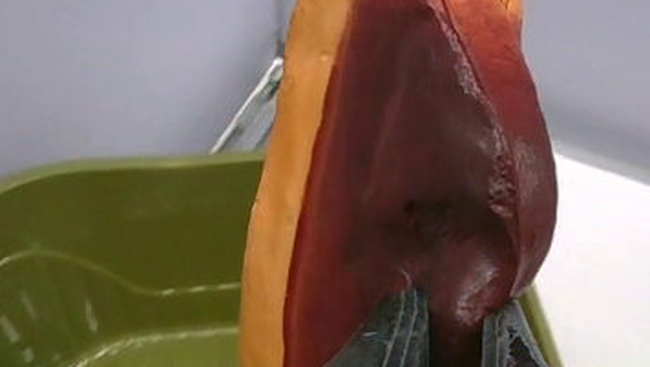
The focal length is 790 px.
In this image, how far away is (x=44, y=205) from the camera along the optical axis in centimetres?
40.9

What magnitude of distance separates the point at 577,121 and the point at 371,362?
1.995 ft

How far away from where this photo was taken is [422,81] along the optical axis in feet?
0.418

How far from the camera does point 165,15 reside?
0.517 metres

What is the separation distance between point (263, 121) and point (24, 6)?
291 millimetres

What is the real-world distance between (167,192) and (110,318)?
4.54 inches

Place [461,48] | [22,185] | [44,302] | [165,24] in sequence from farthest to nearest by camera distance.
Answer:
1. [165,24]
2. [44,302]
3. [22,185]
4. [461,48]

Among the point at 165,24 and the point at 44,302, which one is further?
the point at 165,24

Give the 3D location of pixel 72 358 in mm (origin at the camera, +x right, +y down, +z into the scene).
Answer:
(-143, 102, 492)

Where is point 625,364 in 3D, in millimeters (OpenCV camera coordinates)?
(209, 126, 521)

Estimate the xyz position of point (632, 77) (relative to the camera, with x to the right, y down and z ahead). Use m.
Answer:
(0.254, -0.089, 0.626)

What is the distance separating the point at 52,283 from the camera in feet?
1.462

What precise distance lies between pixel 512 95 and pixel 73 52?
35.5 cm

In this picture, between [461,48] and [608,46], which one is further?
[608,46]

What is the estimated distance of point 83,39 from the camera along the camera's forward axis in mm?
441

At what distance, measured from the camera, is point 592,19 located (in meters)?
0.606

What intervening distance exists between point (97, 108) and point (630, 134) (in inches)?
16.82

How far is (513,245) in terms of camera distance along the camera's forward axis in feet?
0.397

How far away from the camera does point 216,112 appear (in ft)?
2.111

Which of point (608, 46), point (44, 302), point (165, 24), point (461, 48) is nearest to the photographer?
point (461, 48)

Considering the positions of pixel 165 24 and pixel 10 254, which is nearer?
pixel 10 254

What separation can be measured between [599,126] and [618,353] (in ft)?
0.724

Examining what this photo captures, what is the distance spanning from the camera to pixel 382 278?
0.133m
